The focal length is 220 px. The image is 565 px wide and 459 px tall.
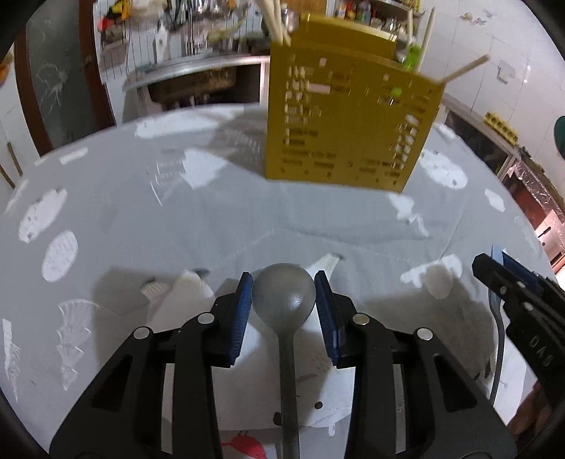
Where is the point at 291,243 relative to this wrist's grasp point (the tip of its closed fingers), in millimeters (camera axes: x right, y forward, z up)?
(7, 33, 21)

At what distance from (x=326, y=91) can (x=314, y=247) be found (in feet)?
0.39

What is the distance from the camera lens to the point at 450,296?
0.14 m

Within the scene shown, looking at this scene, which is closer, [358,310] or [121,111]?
[358,310]

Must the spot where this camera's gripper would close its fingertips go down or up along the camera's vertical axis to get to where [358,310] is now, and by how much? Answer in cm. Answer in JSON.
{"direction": "down", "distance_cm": 2.3}

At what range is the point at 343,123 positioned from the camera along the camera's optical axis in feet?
0.53

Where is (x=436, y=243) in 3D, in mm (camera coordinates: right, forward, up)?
(149, 173, -18)

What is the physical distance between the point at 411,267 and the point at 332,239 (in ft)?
0.24

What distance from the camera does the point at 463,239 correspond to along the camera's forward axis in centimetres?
17.8

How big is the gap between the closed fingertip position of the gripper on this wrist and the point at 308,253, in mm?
36

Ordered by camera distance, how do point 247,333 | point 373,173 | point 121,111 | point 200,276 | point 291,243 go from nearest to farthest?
point 247,333, point 200,276, point 291,243, point 373,173, point 121,111

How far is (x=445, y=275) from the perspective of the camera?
151 millimetres

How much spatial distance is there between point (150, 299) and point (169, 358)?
3.24 inches

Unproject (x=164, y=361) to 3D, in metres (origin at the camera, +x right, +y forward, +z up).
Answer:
(-0.044, 0.061, -0.051)

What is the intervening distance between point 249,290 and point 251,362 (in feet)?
0.15

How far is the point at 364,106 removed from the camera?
0.486 feet

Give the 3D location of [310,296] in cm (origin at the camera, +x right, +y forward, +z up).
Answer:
(1.6, 11.6, -3.9)

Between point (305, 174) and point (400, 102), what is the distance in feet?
0.37

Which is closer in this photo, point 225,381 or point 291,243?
point 225,381

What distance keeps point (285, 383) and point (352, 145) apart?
0.18 m

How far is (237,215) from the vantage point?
17.7 cm

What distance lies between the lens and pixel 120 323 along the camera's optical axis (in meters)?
0.11

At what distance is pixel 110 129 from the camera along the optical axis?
10.96 inches

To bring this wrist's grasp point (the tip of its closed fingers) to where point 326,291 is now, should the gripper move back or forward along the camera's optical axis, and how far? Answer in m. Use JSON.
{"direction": "back", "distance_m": 0.030}

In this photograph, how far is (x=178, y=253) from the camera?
0.494 ft

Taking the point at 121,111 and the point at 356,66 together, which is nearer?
the point at 356,66

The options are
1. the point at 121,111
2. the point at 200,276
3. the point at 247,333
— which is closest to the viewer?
the point at 247,333
